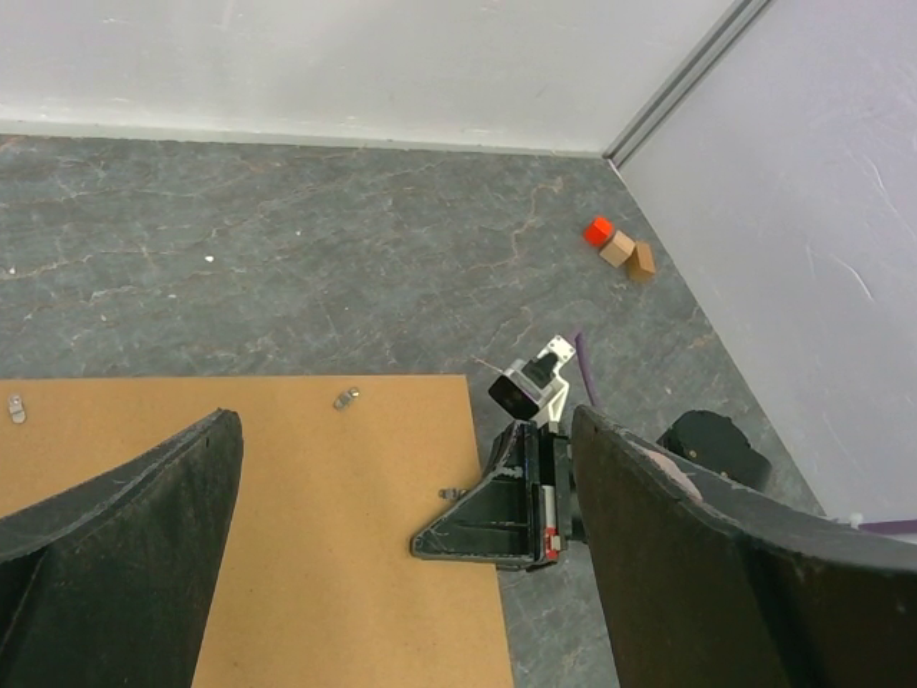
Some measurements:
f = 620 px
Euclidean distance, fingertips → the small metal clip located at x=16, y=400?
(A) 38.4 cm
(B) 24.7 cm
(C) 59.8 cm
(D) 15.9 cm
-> (A)
